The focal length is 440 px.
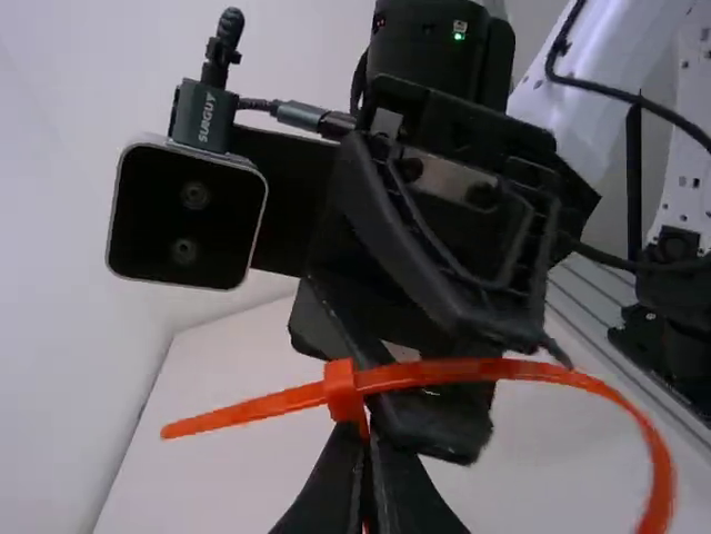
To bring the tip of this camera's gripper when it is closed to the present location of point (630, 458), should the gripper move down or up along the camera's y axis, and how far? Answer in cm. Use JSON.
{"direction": "down", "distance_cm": 14.9}

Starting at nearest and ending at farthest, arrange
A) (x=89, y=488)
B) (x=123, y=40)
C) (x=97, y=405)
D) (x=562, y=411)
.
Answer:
(x=562, y=411) → (x=89, y=488) → (x=97, y=405) → (x=123, y=40)

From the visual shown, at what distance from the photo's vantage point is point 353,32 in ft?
2.484

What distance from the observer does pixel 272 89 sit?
774 millimetres

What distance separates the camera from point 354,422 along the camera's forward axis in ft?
0.269

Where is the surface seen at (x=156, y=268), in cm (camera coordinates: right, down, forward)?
(-6.7, -0.1, 13.9)

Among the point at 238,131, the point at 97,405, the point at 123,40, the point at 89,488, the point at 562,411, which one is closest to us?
the point at 238,131

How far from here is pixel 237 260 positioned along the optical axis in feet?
0.489

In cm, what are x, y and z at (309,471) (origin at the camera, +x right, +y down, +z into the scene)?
(-6.7, 23.8, 51.5)

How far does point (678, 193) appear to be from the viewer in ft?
1.152

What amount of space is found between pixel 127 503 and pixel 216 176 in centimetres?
58.8

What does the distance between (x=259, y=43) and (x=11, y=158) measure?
16.67 inches

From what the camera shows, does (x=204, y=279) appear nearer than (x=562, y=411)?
Yes

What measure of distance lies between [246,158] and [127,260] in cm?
5.0

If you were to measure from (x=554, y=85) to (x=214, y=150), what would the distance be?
0.658 ft

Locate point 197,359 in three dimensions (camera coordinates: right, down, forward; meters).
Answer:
(-0.317, 0.167, 0.815)

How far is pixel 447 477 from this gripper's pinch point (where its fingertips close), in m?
0.417

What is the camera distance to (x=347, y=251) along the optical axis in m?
0.140

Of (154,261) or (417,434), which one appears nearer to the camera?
(417,434)

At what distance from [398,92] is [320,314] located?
0.075 metres

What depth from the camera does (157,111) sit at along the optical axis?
75.2cm

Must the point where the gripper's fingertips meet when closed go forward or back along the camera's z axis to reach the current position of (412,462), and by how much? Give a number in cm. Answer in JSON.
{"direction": "back", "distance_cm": 2.7}

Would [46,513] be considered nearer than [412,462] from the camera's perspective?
No

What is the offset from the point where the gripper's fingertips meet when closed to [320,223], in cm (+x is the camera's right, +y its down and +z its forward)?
(-1.5, -5.0, 4.4)

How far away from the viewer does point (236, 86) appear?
76.1 cm

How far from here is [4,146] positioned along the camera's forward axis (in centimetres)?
63.5

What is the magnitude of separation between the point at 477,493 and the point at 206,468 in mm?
348
